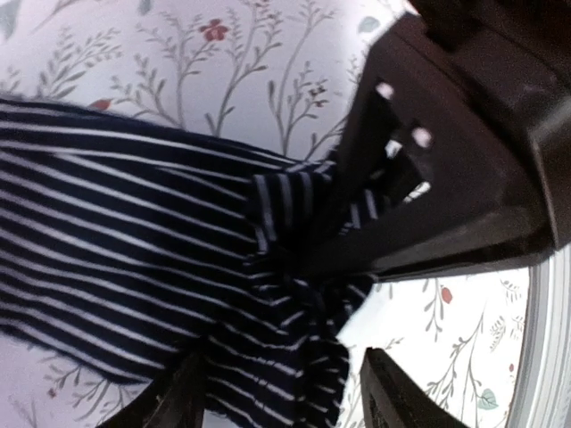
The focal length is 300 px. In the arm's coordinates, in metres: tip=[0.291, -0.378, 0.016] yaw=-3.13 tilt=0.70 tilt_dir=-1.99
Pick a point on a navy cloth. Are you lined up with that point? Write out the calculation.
Navy cloth: at (144, 231)
Where the gripper would land if lowered vertically: (284, 363)
Gap right in the picture ≈ -0.046 m
Gap up in the picture ≈ 0.045 m
Picture right, in the arm's axes = (cos(yaw), sin(yaw)) = (cos(-3.13), sin(-3.13)) = (-1.000, -0.012)
Picture up, in the arm's axes = (-sin(yaw), cos(yaw)) = (0.012, -1.000)
Move = gap right * picture right + gap up * picture up = -0.046 * (-1.000, -0.012) + 0.045 * (0.012, -1.000) = (0.047, -0.044) m
Target = tip + move = (0.291, -0.378) + (0.047, -0.044) = (0.338, -0.422) m
Distance to move = sqrt(0.047^2 + (-0.044)^2) = 0.064 m
Lined up (within 0.02 m)? 0.064 >= 0.02, so no
